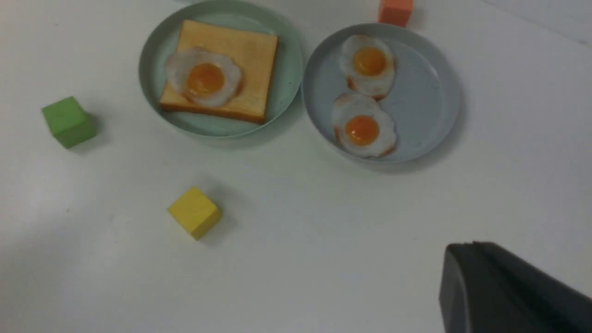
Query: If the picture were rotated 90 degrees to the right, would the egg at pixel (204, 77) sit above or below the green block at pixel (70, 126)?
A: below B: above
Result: A
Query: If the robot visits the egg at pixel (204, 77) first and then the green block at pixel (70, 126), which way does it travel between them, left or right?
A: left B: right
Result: A
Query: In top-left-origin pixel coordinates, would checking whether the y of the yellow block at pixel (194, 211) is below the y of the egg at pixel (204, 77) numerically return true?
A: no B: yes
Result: A
